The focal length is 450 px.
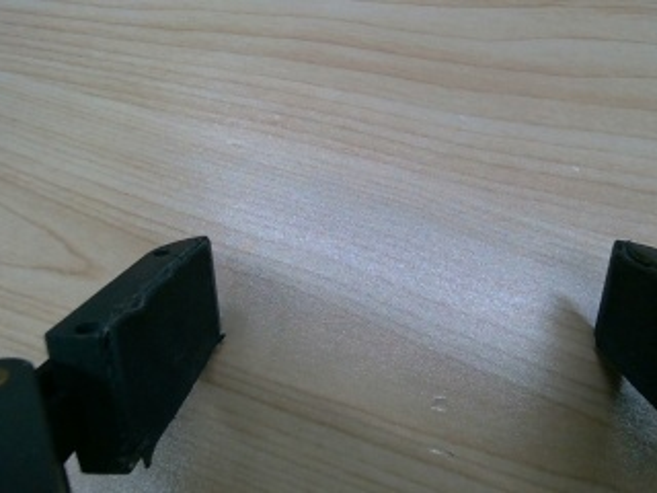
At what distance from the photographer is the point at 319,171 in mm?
119

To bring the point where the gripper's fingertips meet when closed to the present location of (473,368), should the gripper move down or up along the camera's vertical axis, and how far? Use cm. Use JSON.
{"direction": "down", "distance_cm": 1.8}

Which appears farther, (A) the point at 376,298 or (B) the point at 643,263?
(A) the point at 376,298

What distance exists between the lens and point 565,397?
0.089 m

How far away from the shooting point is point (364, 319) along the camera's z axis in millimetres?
100

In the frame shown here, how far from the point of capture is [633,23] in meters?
0.136

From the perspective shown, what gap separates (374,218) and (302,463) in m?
0.057

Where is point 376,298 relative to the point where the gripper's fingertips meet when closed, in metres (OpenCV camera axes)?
(-0.008, 0.003, -0.009)

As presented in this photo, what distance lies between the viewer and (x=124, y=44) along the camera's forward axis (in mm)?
147

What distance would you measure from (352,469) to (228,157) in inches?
3.28

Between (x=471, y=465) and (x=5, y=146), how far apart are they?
0.473 feet

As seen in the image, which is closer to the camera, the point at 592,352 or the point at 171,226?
the point at 592,352

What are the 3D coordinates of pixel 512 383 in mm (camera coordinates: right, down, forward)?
(39, 29, 91)

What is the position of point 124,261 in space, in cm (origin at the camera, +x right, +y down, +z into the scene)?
(-4.9, 0.4, 11.2)

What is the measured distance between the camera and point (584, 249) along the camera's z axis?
0.103 meters

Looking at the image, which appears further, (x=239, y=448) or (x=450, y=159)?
(x=450, y=159)

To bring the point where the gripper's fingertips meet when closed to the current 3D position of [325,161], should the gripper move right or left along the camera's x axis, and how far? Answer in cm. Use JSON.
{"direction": "left", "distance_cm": 2.0}

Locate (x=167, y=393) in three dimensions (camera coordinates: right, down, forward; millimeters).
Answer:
(-26, 24, 74)

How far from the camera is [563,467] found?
0.083 m

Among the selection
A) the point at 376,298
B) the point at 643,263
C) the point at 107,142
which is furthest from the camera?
the point at 107,142

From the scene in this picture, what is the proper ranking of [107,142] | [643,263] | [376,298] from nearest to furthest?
[643,263] → [376,298] → [107,142]

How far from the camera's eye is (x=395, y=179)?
0.116m

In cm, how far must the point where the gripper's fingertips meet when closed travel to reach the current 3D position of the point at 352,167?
3.3

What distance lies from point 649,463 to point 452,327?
1.81 inches

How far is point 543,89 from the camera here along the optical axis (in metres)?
0.126

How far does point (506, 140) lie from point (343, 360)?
0.243ft
